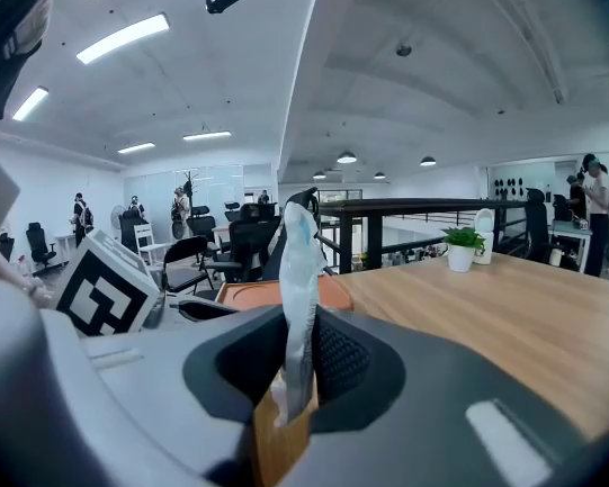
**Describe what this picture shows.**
A wide view from a gripper holding something white and crumpled beside a wooden table, in a bright white room with black chairs, a black railing and several people in the background.

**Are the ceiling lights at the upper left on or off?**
The ceiling lights are on.

**Estimate the camera's range to the point at x=301, y=268.**
about 100 mm

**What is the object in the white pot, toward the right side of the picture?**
A small green plant

